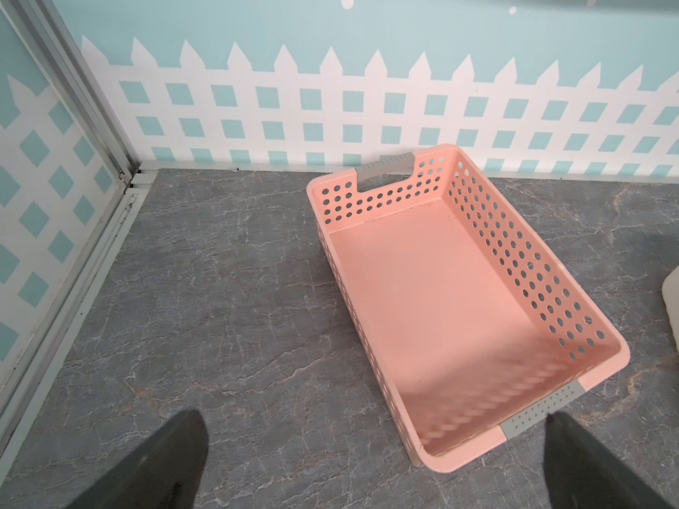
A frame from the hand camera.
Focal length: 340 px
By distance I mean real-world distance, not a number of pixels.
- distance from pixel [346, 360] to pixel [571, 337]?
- roughly 9.1 inches
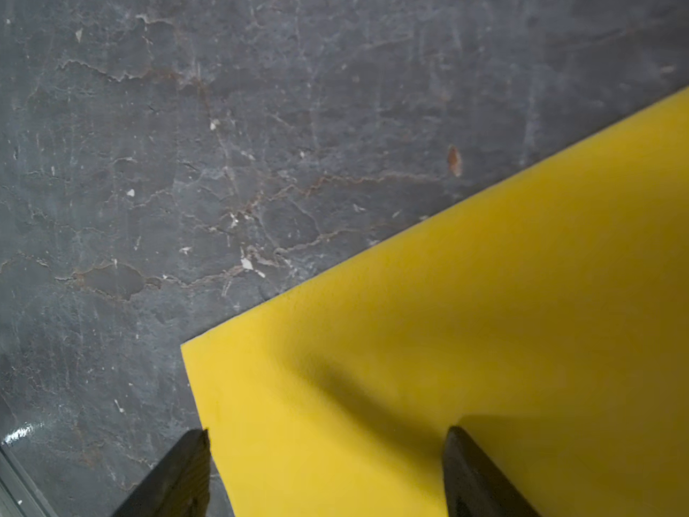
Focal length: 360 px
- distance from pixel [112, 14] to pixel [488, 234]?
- roughly 6.7 inches
